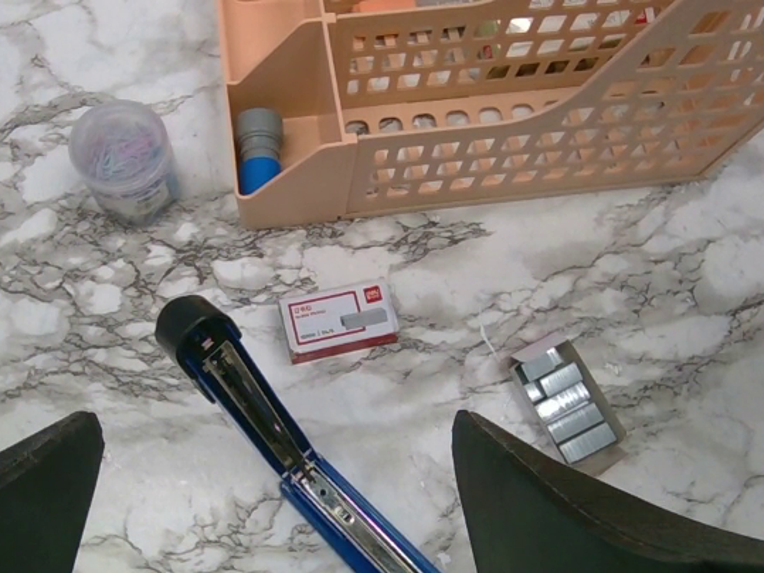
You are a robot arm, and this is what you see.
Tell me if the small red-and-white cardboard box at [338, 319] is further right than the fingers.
Yes
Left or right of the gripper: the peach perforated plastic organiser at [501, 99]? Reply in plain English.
In this image, the peach perforated plastic organiser at [501, 99] sits on the gripper's right.
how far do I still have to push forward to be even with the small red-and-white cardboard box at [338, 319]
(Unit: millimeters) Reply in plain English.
For the fingertips to be even with the small red-and-white cardboard box at [338, 319], the arm must advance 172 mm.
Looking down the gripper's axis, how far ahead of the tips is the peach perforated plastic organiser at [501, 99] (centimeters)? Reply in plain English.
For the fingertips to be even with the peach perforated plastic organiser at [501, 99], the arm must advance 32.8 cm.
